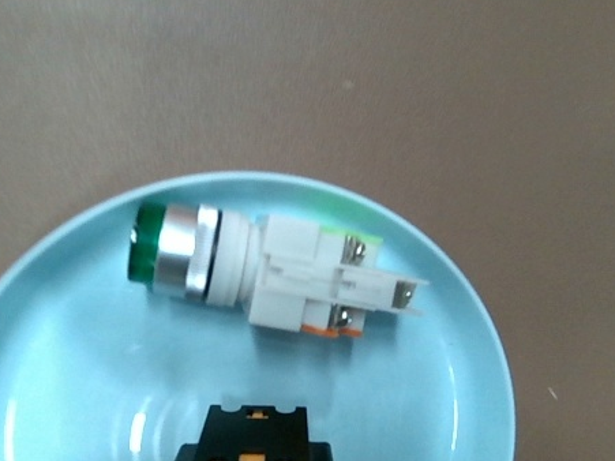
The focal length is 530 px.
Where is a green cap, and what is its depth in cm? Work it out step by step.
Pixel: (150, 217)
Opposite edges: (137, 282), (151, 204)
Apparent size = sqrt((151 - 137)^2 + (282 - 204)^2) = 79 px
Physical size: about 2.2 cm
Depth = focal length * physical size / apparent size = 530 * 2.2 / 79 = 14.8 cm
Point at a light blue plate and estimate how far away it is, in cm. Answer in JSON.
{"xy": [81, 377], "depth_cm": 17.0}
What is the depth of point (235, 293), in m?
0.148
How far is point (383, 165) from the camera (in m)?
0.180
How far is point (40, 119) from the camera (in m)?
0.160
